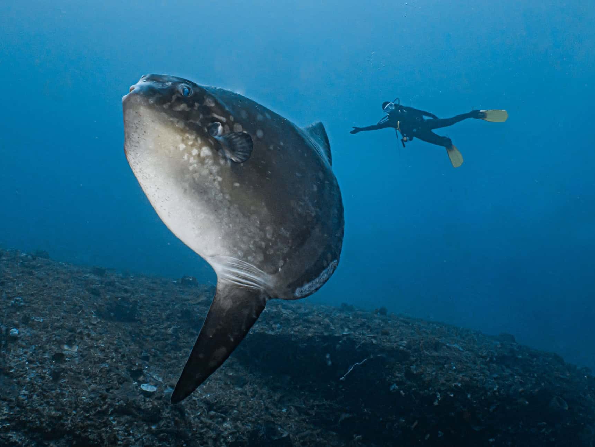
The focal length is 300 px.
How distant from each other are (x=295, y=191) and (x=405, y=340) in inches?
279

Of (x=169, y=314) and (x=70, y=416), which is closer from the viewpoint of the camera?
(x=70, y=416)

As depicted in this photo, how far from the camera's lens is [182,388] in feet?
4.46

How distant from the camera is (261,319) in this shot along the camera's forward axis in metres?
7.53

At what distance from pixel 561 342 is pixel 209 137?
5570cm

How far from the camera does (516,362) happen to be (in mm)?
8661

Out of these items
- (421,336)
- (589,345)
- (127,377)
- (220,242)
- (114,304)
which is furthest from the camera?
(589,345)

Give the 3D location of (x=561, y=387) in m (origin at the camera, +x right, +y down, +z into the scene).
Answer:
(6.56, 4.07, 7.49)

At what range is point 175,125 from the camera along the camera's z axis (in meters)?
1.35

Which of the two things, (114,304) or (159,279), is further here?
(159,279)

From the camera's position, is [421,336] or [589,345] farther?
[589,345]

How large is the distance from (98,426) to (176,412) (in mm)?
929

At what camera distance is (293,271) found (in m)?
1.59

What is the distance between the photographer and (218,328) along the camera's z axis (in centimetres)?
141

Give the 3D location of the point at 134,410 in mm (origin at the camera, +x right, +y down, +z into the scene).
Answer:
(-2001, 2295, 3711)

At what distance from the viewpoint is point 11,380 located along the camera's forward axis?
3716mm

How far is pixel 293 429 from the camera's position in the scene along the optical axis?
4670mm

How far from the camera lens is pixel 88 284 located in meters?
7.98

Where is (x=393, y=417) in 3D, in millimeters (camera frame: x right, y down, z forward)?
(1652, 3345, 5205)

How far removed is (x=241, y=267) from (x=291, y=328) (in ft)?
18.6

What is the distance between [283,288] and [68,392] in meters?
3.82

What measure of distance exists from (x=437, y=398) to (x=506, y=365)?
400 cm

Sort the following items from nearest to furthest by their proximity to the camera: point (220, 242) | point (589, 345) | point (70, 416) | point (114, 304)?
point (220, 242) < point (70, 416) < point (114, 304) < point (589, 345)
